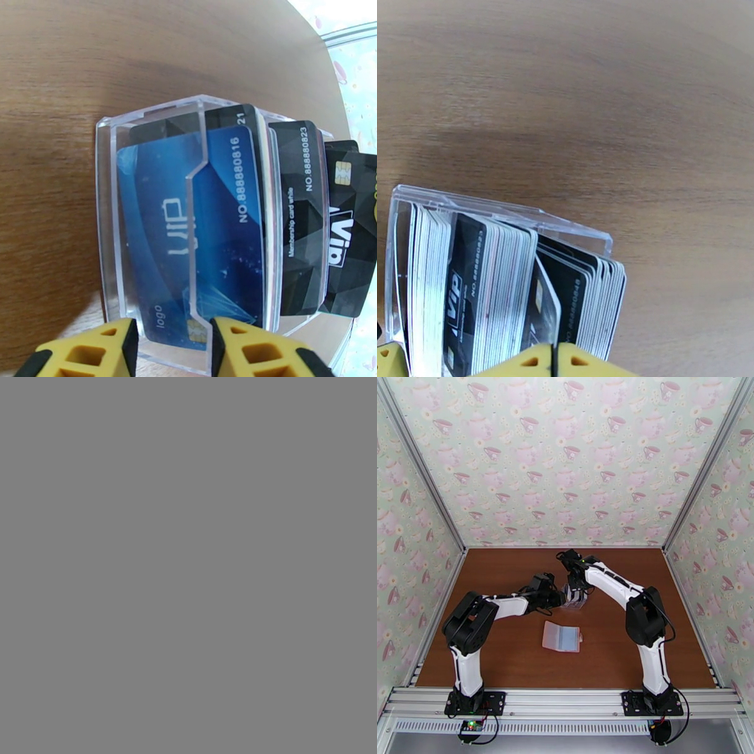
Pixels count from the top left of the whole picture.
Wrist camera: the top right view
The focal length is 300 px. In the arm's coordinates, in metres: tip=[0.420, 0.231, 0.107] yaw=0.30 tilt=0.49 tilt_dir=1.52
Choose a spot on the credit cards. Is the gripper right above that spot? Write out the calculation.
Credit cards: pixel (498, 282)
Where the gripper would land: (566, 332)
Error right in the image: about -0.023 m
Error up in the image: about 0.016 m
Image right, in the arm's axes = (cos(yaw), sin(yaw)) = (cos(0.30), sin(0.30)) = (0.955, 0.296)
Image up, in the arm's axes = (-sin(yaw), cos(yaw)) = (-0.296, 0.955)
Move = error right * image right + error up * image up = -0.023 * (0.955, 0.296) + 0.016 * (-0.296, 0.955) = (-0.027, 0.008) m
Goal = tip + move = (0.420, 0.231) + (-0.027, 0.008) = (0.393, 0.239) m
Distance to move = sqrt((-0.027)^2 + 0.008^2) = 0.028 m
Lined up (within 0.02 m)? 0.028 >= 0.02, so no
